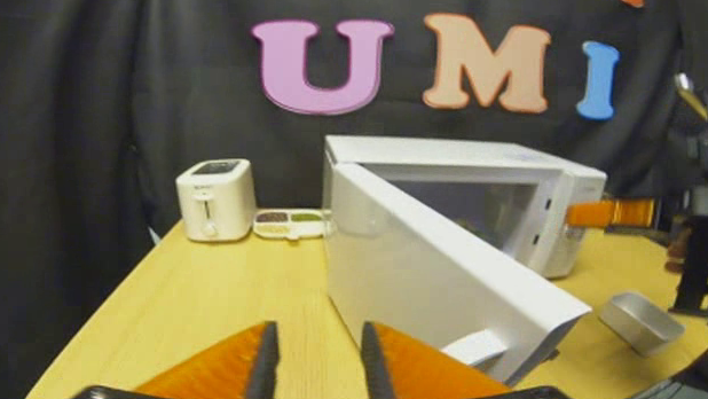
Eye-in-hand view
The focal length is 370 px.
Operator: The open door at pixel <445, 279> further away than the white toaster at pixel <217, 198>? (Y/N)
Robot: N
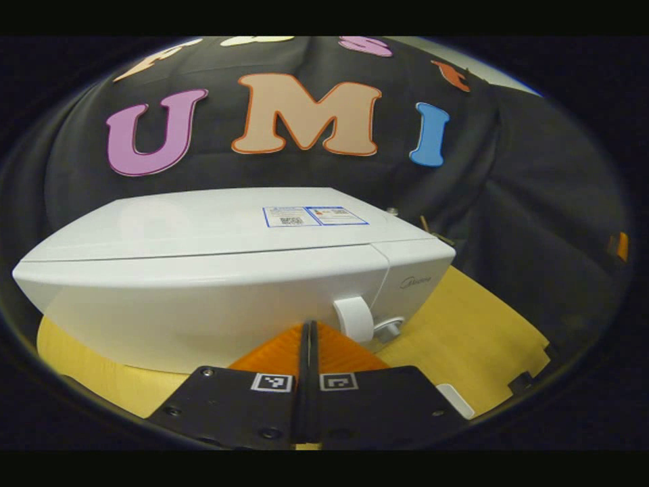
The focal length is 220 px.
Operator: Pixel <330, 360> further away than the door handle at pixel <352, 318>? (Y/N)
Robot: N
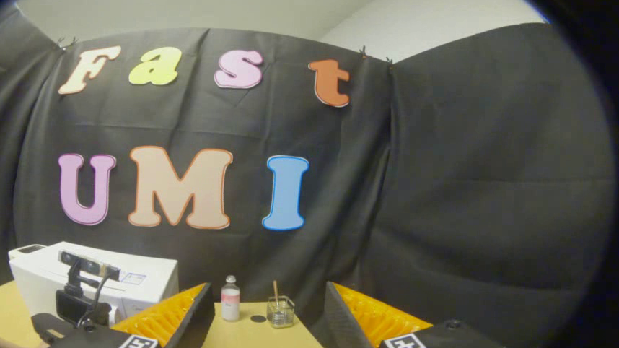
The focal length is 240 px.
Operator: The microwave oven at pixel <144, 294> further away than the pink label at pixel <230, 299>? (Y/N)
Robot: N
